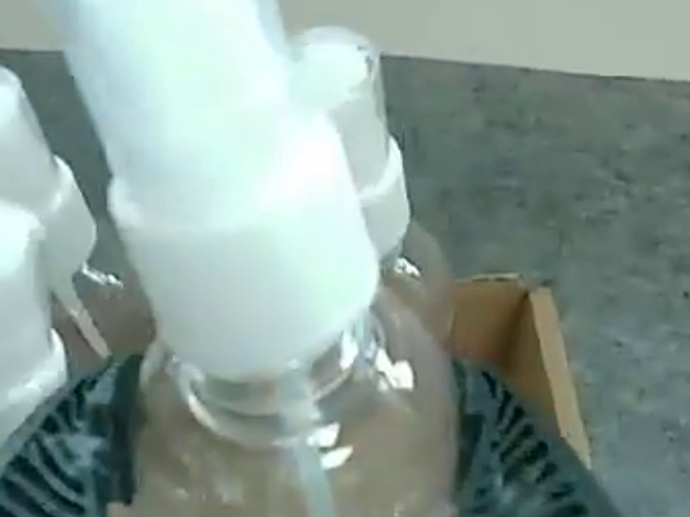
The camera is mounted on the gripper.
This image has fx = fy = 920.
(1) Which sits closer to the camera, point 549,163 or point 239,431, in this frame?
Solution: Point 239,431
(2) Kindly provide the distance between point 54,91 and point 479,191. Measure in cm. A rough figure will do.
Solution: About 18 centimetres
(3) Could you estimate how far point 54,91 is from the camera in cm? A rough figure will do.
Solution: About 38 centimetres
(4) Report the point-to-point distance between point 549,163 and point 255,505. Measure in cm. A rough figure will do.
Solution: About 24 centimetres
